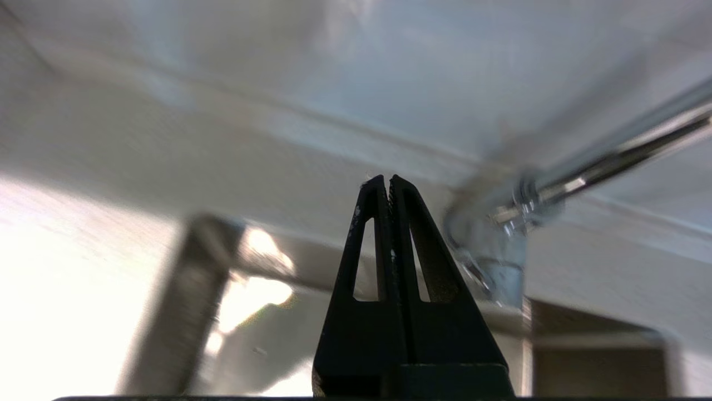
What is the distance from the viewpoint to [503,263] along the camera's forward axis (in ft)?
0.956

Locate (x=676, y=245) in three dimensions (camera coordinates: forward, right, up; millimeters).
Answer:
(446, 401, -45)

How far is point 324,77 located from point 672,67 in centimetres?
22.4

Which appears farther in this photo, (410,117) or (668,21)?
(410,117)

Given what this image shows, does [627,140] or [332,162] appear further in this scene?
[332,162]

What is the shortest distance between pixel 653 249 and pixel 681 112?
388 millimetres

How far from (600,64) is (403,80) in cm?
12.5

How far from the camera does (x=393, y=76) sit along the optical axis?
256 mm

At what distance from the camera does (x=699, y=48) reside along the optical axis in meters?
0.208

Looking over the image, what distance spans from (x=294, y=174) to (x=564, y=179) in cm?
22.4

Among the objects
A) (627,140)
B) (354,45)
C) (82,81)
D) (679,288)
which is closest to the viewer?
(627,140)

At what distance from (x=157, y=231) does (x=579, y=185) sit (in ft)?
1.014

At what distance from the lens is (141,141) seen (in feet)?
1.028

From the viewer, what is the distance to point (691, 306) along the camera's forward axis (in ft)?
1.457

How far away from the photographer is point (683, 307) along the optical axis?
440mm

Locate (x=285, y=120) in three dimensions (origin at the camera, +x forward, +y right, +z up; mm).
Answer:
(318, -62, 77)

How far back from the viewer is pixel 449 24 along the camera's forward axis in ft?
0.700

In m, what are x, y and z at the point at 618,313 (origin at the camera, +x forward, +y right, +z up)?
(0.409, 0.301, -0.120)

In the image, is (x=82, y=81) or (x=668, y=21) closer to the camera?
(x=668, y=21)

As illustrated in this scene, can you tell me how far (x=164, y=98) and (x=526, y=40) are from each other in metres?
0.285

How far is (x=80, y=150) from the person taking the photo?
29.7cm

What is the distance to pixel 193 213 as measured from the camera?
12.14 inches

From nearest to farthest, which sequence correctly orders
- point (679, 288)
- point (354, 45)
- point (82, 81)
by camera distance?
point (354, 45), point (82, 81), point (679, 288)
